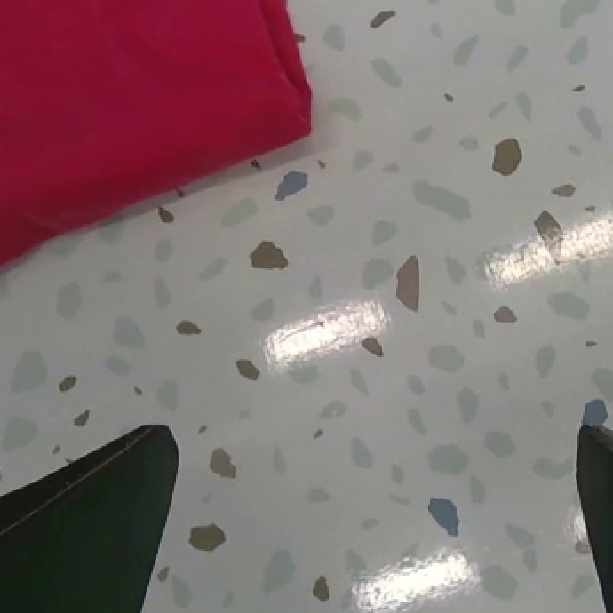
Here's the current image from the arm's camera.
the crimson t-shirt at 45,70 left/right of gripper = left
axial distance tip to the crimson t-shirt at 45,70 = 24.1 centimetres
